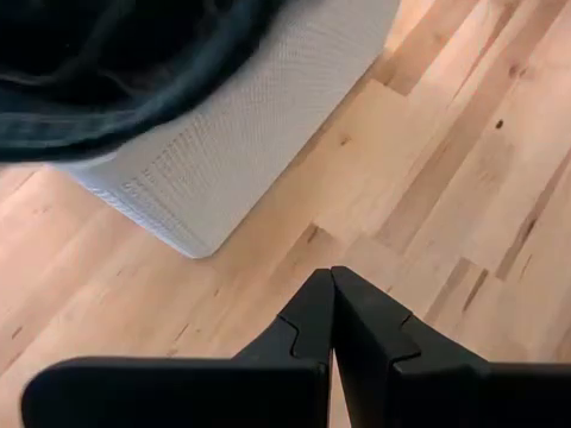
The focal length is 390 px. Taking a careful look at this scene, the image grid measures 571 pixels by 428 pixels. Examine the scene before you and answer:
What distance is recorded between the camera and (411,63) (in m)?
0.450

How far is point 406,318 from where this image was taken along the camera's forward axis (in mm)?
72

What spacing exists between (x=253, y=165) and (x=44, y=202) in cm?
23.9

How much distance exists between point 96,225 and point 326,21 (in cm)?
28.7

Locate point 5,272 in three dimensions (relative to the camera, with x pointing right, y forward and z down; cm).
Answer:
(-26.6, 36.6, 5.6)

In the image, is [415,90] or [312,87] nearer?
[312,87]

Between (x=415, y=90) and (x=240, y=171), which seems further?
(x=415, y=90)

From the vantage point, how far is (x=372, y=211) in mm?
382

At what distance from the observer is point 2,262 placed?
37.0cm

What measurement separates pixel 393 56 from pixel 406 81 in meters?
0.038

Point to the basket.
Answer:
(228, 142)

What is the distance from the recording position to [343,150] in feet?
1.342

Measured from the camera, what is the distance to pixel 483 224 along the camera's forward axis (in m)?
0.374

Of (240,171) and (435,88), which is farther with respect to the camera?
(435,88)

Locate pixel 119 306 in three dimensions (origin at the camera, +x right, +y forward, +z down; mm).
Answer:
(-152, 352, 84)

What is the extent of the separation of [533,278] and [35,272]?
46.9cm

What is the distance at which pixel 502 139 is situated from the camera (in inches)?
16.11

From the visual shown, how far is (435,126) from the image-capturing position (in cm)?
41.8
